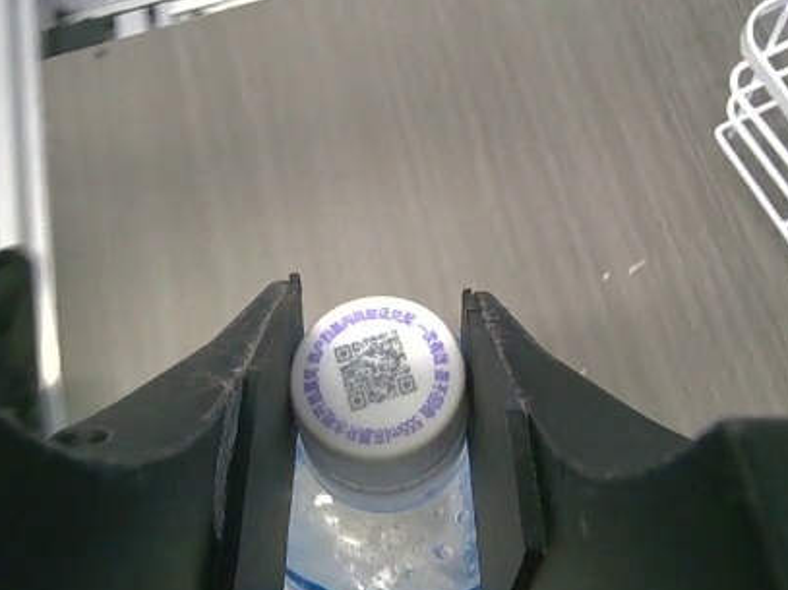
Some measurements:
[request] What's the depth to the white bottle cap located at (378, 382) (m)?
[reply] 0.118
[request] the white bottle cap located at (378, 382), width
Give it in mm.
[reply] 27
